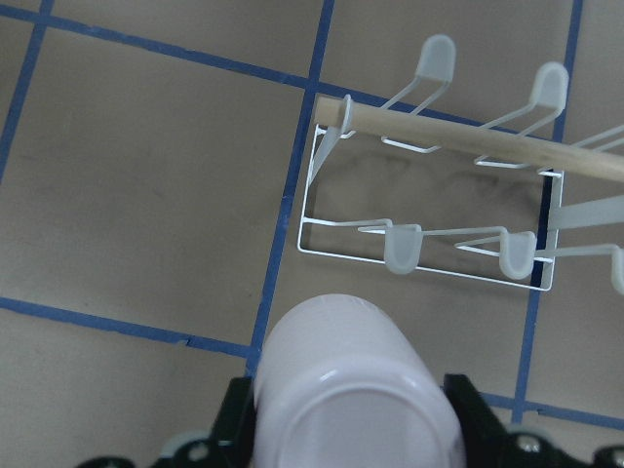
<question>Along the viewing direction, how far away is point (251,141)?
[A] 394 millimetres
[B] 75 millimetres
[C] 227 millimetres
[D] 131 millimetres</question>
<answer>[A] 394 millimetres</answer>
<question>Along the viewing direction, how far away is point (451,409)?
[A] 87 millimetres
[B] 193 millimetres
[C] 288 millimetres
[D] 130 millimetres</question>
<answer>[D] 130 millimetres</answer>
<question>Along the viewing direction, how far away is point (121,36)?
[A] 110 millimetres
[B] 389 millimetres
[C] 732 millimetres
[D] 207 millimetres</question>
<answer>[B] 389 millimetres</answer>
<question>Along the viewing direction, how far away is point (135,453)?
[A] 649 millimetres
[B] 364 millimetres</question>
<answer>[B] 364 millimetres</answer>
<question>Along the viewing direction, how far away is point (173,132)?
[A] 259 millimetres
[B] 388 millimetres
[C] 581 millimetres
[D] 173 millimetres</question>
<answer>[B] 388 millimetres</answer>
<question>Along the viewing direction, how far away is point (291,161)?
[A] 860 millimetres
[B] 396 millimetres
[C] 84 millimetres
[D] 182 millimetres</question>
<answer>[B] 396 millimetres</answer>
